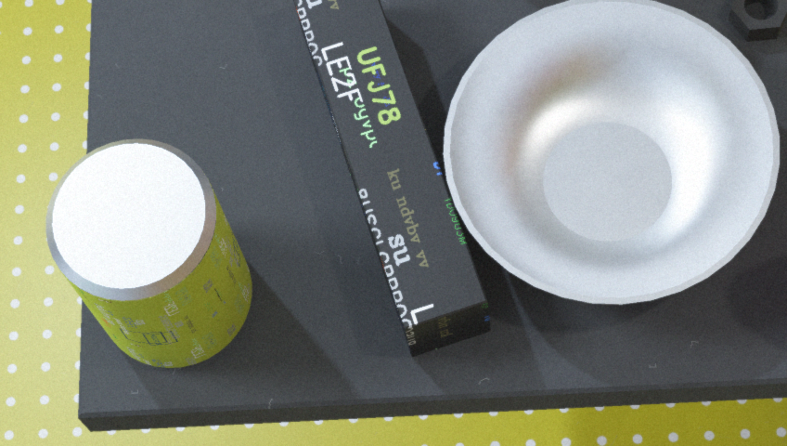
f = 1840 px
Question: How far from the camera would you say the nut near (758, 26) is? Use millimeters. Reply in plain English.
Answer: Its depth is about 898 mm.

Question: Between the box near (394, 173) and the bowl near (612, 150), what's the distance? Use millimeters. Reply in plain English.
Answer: They're about 113 mm apart.

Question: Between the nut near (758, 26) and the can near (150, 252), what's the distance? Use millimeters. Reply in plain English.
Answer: About 324 mm, straight-line.

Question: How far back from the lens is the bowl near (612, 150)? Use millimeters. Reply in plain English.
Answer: Depth: 892 mm.

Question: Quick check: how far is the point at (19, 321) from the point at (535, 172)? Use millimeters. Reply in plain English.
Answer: Around 790 mm, point to point.

